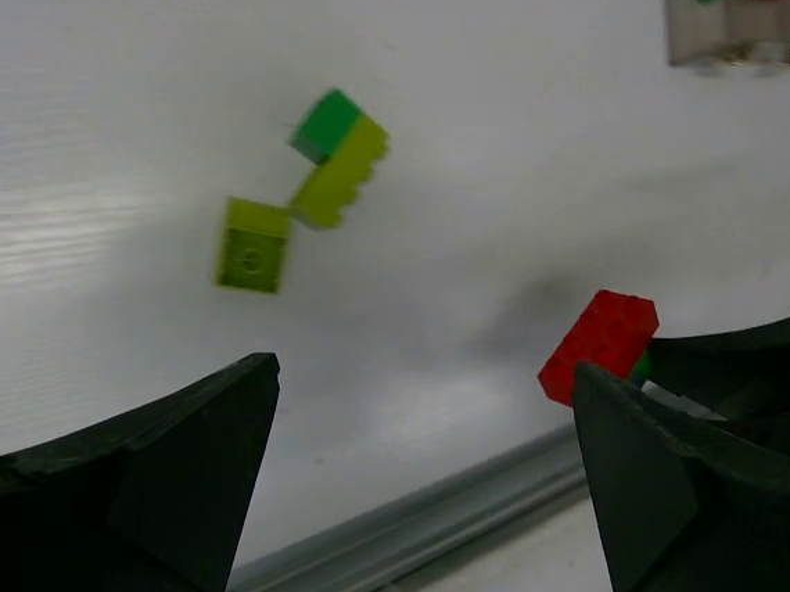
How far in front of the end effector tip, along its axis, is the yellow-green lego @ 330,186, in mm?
148
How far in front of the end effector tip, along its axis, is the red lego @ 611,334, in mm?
82
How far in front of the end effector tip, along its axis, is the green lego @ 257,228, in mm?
127
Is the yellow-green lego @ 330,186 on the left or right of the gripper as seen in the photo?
left
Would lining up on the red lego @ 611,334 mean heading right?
Yes
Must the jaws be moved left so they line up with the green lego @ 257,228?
Yes
